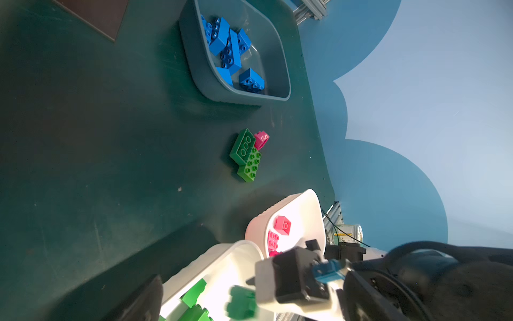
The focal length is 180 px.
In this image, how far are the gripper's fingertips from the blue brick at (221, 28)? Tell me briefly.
36.4 cm from the fingertips.

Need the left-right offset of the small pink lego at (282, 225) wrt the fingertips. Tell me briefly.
Something like 6.7 cm to the right.

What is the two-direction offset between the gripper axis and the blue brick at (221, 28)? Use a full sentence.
It's 5.2 cm to the left and 15.5 cm up in the gripper's frame.

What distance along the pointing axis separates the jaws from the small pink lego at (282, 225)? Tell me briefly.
Close to 24.8 cm.

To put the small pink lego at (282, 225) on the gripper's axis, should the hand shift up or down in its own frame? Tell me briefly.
It's down.

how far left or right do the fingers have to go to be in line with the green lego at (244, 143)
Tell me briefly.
It comes to 1.4 cm to the left.

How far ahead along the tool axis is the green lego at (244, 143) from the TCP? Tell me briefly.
26.9 cm in the pointing direction.

